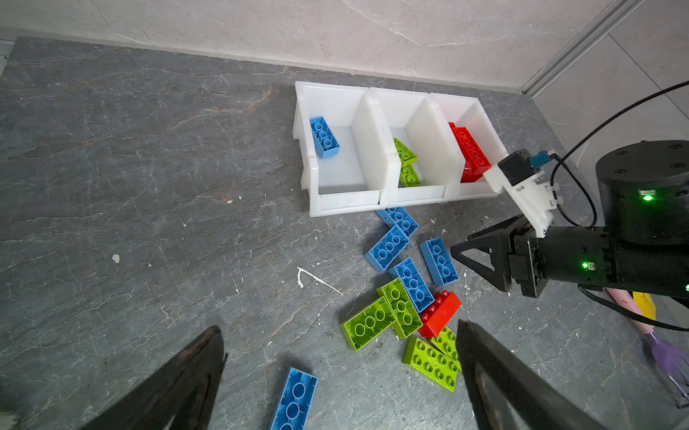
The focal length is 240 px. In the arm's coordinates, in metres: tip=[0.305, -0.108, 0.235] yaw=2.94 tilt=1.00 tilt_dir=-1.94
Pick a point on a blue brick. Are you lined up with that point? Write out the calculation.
Blue brick: pixel (293, 408)
Going straight down, the gripper lands at: (291, 347)
Gap right in the image ≈ 0.004 m
Gap up in the image ≈ -0.051 m
Image right, in the arm's axes = (cos(yaw), sin(yaw)) = (cos(2.94), sin(2.94)) = (-0.980, 0.200)
Image up, in the arm's axes = (-sin(yaw), cos(yaw)) = (-0.200, -0.980)
Move = gap right × image right + gap up × image up = 0.004 × (-0.980, 0.200) + (-0.051) × (-0.200, -0.980) = (0.006, 0.051) m
New position = tip + move = (0.305, -0.108) + (0.006, 0.051) = (0.311, -0.057) m
Length of the move = √(0.006² + 0.051²) = 0.051 m
Lined up (within 0.02 m)? 0.051 ≥ 0.02, so no
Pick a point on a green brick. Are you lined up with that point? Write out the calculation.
Green brick: pixel (407, 323)
Going straight down, the gripper lands at: (291, 347)
Gap right in the image ≈ 0.145 m
Gap up in the image ≈ 0.025 m
Image right, in the arm's axes = (cos(yaw), sin(yaw)) = (cos(2.94), sin(2.94)) = (-0.980, 0.200)
Image up, in the arm's axes = (-sin(yaw), cos(yaw)) = (-0.200, -0.980)
Move = gap right × image right + gap up × image up = 0.145 × (-0.980, 0.200) + 0.025 × (-0.200, -0.980) = (-0.147, 0.004) m
New position = tip + move = (0.305, -0.108) + (-0.147, 0.004) = (0.158, -0.104) m
Length of the move = √((-0.147)² + 0.004²) = 0.147 m
Lined up (within 0.02 m)? 0.147 ≥ 0.02, so no
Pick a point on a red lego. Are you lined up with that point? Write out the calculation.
Red lego: pixel (439, 312)
Going straight down, the gripper lands at: (291, 347)
Gap right in the image ≈ 0.185 m
Gap up in the image ≈ 0.037 m
Image right, in the arm's axes = (cos(yaw), sin(yaw)) = (cos(2.94), sin(2.94)) = (-0.980, 0.200)
Image up, in the arm's axes = (-sin(yaw), cos(yaw)) = (-0.200, -0.980)
Move = gap right × image right + gap up × image up = 0.185 × (-0.980, 0.200) + 0.037 × (-0.200, -0.980) = (-0.189, 0.001) m
New position = tip + move = (0.305, -0.108) + (-0.189, 0.001) = (0.116, -0.107) m
Length of the move = √((-0.189)² + 0.001²) = 0.189 m
Lined up (within 0.02 m)? 0.189 ≥ 0.02, so no
